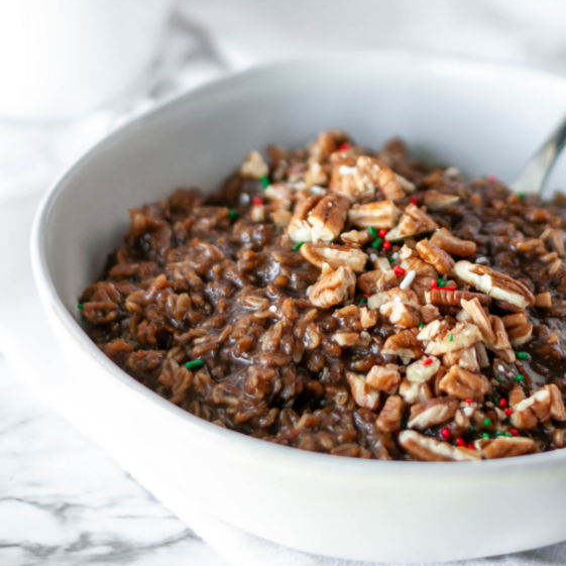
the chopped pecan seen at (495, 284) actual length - 2.0cm
